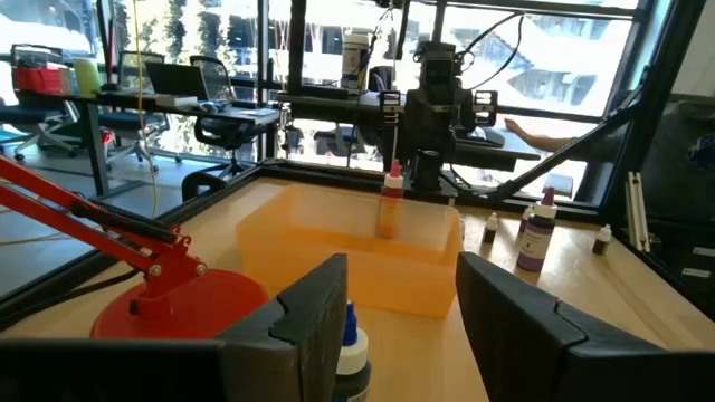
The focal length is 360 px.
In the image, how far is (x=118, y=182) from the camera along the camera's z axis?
298.5 centimetres

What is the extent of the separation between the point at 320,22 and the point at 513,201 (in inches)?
113.20

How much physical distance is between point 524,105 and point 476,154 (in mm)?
2669

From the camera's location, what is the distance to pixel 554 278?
1.653 feet

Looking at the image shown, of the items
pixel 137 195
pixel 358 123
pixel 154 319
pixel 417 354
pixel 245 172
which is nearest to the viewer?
pixel 154 319

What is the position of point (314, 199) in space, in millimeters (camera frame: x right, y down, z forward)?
(-72, -9, 567)

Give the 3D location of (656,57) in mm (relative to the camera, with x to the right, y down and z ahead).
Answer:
(529, -264, 641)

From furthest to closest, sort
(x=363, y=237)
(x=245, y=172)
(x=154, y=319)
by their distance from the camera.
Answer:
(x=245, y=172) > (x=363, y=237) > (x=154, y=319)

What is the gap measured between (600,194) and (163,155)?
364.9 cm

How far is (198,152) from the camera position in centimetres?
342.2

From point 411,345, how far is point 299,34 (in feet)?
3.257

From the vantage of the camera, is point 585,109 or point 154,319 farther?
point 585,109

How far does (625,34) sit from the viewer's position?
10.153 ft

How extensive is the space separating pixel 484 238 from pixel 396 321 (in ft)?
0.961

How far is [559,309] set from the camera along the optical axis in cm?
6.8

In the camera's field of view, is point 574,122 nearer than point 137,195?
No

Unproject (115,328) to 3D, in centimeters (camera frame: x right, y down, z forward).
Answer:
(-19.6, 9.9, 28.7)

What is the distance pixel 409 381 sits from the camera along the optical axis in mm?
303

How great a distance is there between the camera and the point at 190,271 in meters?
0.306

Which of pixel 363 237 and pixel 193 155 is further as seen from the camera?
pixel 193 155

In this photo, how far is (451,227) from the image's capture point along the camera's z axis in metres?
0.506

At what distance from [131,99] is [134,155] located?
1.704 m

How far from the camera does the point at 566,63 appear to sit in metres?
3.176
